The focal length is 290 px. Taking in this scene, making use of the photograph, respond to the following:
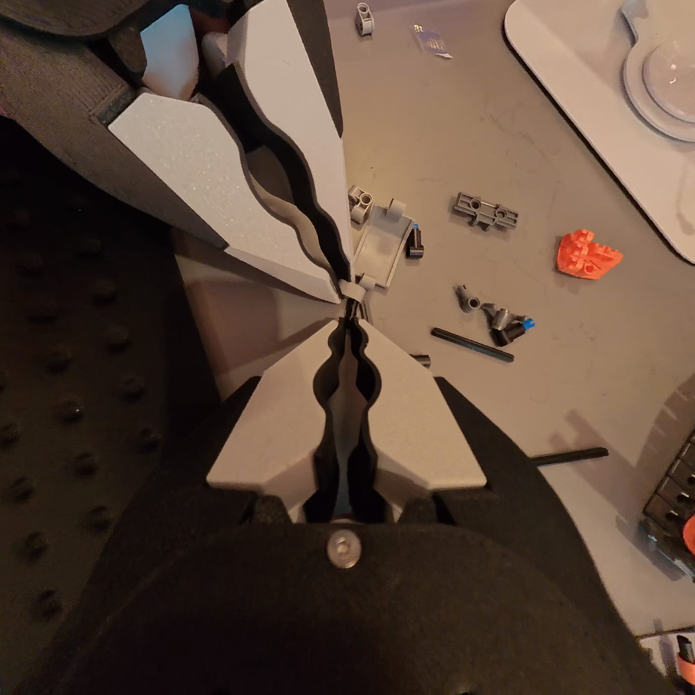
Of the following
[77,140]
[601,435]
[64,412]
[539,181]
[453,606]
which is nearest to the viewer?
[453,606]

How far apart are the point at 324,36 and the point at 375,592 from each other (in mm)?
147

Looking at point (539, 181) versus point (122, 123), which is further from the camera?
point (539, 181)

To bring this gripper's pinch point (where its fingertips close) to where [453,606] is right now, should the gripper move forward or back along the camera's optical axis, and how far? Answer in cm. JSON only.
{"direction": "back", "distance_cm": 10.9}

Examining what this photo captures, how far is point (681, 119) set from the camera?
19.3 cm

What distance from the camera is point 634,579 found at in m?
0.15

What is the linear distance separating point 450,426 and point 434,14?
0.28 meters

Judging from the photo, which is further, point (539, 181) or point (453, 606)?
point (539, 181)

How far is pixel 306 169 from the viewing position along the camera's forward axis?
4.23 inches

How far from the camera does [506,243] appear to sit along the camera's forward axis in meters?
0.17

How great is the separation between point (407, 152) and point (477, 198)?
5.1 centimetres

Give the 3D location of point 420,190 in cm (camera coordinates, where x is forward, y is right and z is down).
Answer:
(17.5, 4.4, -9.4)

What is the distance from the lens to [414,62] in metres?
0.19

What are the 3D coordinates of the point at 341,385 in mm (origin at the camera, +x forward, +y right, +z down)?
(151, -3, 20)

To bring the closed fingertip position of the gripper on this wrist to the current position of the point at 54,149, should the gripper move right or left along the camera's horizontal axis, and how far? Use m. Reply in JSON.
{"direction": "left", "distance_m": 0.071}

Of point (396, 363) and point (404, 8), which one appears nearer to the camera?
point (396, 363)

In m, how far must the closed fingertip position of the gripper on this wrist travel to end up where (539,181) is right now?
0.15

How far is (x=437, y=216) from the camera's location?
173 mm

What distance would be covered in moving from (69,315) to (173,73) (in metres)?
0.10

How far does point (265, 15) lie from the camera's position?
83 millimetres

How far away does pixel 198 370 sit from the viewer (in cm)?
13.1

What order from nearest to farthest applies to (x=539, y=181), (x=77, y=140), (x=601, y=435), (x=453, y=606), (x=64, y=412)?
(x=453, y=606)
(x=77, y=140)
(x=64, y=412)
(x=601, y=435)
(x=539, y=181)

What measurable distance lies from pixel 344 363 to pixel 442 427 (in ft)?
0.27

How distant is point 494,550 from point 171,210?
116 mm

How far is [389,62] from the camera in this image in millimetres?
187

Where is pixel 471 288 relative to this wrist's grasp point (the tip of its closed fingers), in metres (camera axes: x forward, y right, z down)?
(0.015, 0.071, -0.019)

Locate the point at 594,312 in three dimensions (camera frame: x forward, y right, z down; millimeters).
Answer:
(173, 147, -21)
